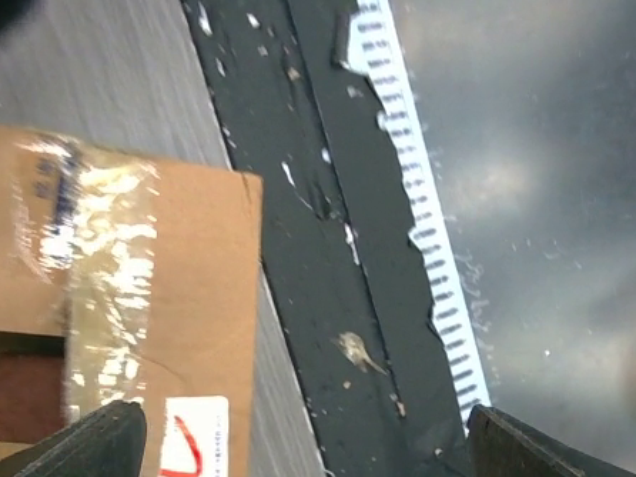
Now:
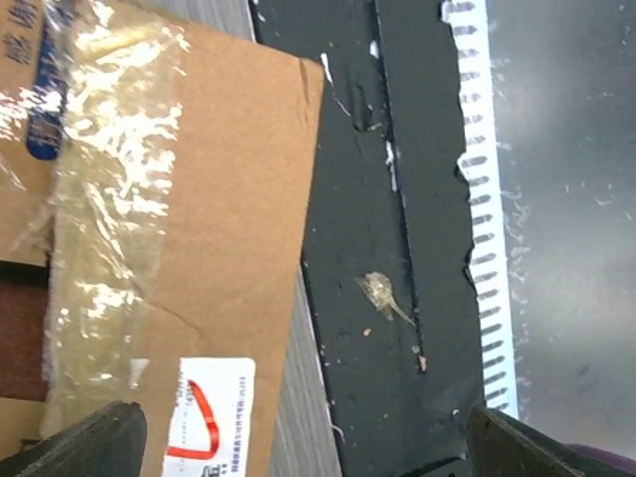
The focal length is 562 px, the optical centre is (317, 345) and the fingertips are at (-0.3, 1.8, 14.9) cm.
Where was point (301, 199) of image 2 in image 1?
[251, 271]
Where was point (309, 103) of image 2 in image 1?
[251, 201]
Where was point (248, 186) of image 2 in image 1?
[211, 266]
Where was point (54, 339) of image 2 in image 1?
[70, 386]
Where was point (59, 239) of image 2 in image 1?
[72, 314]
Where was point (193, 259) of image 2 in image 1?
[172, 322]
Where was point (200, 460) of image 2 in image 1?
out of view
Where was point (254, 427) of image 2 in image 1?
[231, 452]
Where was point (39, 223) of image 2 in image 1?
[58, 304]
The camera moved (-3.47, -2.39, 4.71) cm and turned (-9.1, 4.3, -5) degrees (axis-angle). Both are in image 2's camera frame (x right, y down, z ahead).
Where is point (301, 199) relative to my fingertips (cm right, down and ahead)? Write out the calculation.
In image 1: (251, 271)
Lens distortion: small
Corrected for the turn = (251, 271) rotated by (9.1, -4.3, 5) degrees = (216, 168)
Disparity in x = 216 - 301 = -85 px
Pixels from centre = 216 - 317 = -101 px
Depth = (focal length * move right - pixels from centre * move ahead) / disparity = (562 * (-3.47) - (-101) * 4.71) / (-85) = (-1950.14 - (-475.71)) / (-85) = -1474.43 / (-85) = 17.3 cm
Right of the camera = (x - centre x) * depth / focal length = (301 - 317) * 17.3 / 562 = -0.5 cm
Down from the camera = (y - centre y) * depth / focal length = (199 - 345) * 17.3 / 562 = -4.5 cm
From the fingertips = (right, down, depth) - fingertips = (-0.5, -4.5, 17.3) - (-0.3, 1.8, 14.9) = (-0.2, -6.3, 2.4) cm
Between the fingers? no
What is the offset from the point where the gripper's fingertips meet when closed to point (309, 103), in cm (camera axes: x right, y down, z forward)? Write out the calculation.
In image 1: (251, 201)
Lens distortion: small
Corrected for the turn = (251, 201) rotated by (9.1, -4.3, 5) degrees = (221, 91)
Disparity in x = 221 - 309 = -88 px
Pixels from centre = 221 - 317 = -96 px
Depth = (focal length * move right - pixels from centre * move ahead) / disparity = (562 * (-3.47) - (-96) * 4.71) / (-88) = (-1950.14 - (-452.16)) / (-88) = -1497.98 / (-88) = 17.0 cm
Right of the camera = (x - centre x) * depth / focal length = (309 - 317) * 17.0 / 562 = -0.2 cm
Down from the camera = (y - centre y) * depth / focal length = (103 - 345) * 17.0 / 562 = -7.3 cm
From the fingertips = (right, down, depth) - fingertips = (-0.2, -7.3, 17.0) - (-0.3, 1.8, 14.9) = (0.1, -9.1, 2.1) cm
Between the fingers? no
